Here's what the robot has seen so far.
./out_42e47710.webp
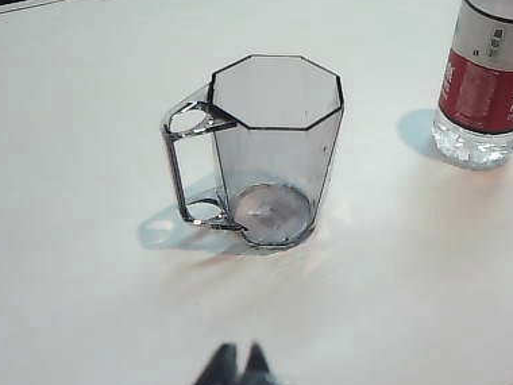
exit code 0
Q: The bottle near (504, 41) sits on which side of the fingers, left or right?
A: Right
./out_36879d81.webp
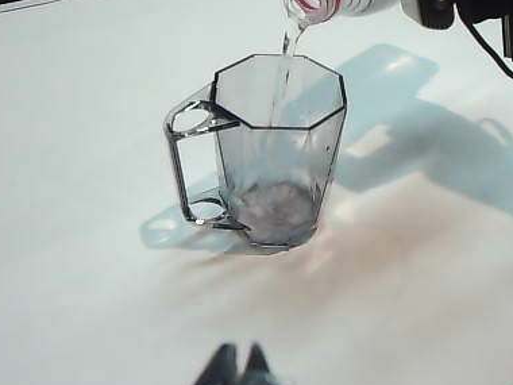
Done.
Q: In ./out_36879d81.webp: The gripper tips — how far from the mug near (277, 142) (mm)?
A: 241 millimetres
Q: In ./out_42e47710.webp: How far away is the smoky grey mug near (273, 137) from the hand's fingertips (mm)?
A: 239 millimetres
